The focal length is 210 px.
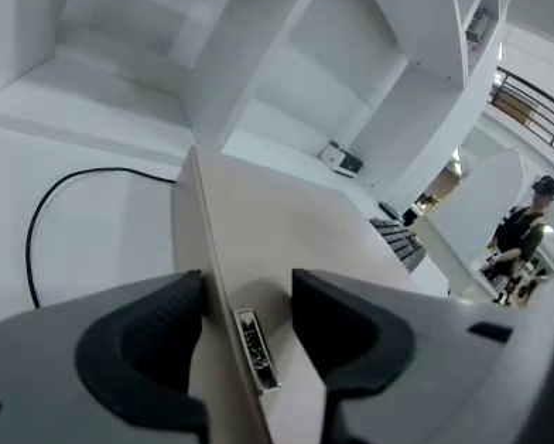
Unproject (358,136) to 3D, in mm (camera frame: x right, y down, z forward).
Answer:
(340, -332, 804)

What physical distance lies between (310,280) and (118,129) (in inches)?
9.70

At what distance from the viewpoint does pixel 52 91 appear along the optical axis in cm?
14.1

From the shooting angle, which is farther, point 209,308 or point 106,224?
point 106,224

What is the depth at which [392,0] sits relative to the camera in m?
0.33

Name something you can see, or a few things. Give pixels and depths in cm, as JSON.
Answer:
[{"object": "board", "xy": [281, 215], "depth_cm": 15.1}]

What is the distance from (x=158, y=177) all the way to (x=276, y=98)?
0.46 m

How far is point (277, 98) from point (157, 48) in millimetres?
337

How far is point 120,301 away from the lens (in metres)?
0.06

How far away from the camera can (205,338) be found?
0.327ft

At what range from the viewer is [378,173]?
30.18 inches

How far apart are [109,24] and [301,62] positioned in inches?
18.58

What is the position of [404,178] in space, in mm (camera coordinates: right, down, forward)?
(476, -138, 737)

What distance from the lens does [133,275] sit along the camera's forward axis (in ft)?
0.42

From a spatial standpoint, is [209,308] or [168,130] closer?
[209,308]

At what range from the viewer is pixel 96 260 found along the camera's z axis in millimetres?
114

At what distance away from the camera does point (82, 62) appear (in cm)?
20.3

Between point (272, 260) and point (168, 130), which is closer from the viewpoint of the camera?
point (272, 260)
